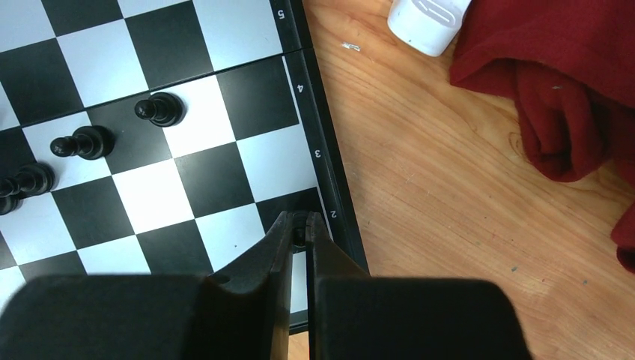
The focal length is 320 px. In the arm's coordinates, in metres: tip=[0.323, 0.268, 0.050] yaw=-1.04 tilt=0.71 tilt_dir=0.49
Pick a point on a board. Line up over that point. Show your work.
Board: at (159, 209)
Where the gripper would land: (301, 213)
Error right in the picture ≈ -0.070 m
Error up in the picture ≈ 0.003 m
Picture right, in the arm's axes = (cos(yaw), sin(yaw)) = (cos(-1.04), sin(-1.04)) = (0.506, -0.862)
Picture up, in the arm's axes = (-sin(yaw), cos(yaw)) = (0.862, 0.506)
Move = error right * picture right + error up * picture up = -0.070 * (0.506, -0.862) + 0.003 * (0.862, 0.506) = (-0.033, 0.062) m
Goal = tip + move = (0.323, 0.268) + (-0.033, 0.062) = (0.290, 0.330) m
Distance to move = sqrt((-0.033)^2 + 0.062^2) = 0.070 m
Lined up already (within 0.02 m)? 0.070 >= 0.02, so no
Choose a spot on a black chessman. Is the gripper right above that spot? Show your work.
Black chessman: at (159, 109)
Where the gripper would land: (301, 213)
Error right in the picture ≈ -0.062 m
Error up in the picture ≈ 0.051 m
Picture right, in the arm's axes = (cos(yaw), sin(yaw)) = (cos(-1.04), sin(-1.04)) = (0.506, -0.862)
Picture up, in the arm's axes = (-sin(yaw), cos(yaw)) = (0.862, 0.506)
Move = error right * picture right + error up * picture up = -0.062 * (0.506, -0.862) + 0.051 * (0.862, 0.506) = (0.013, 0.079) m
Goal = tip + move = (0.323, 0.268) + (0.013, 0.079) = (0.336, 0.347) m
Distance to move = sqrt(0.013^2 + 0.079^2) = 0.080 m
Lined up (within 0.02 m)? 0.080 >= 0.02, so no
